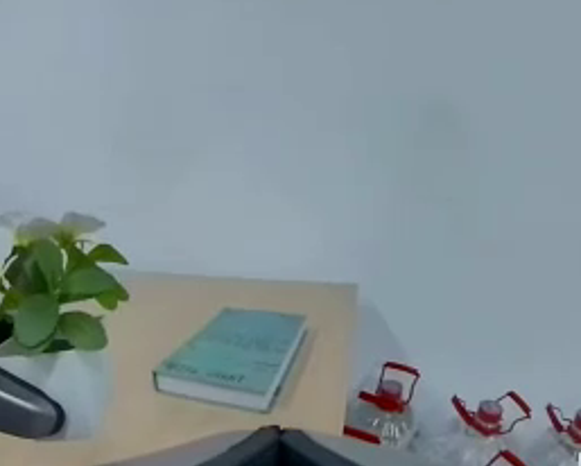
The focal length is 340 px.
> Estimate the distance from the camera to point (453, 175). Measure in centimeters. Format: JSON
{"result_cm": 84.5}
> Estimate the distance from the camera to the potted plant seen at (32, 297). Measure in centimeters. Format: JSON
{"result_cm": 15.9}
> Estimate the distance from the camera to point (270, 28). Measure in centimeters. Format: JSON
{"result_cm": 90.2}
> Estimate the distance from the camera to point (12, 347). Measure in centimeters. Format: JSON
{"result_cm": 17.0}
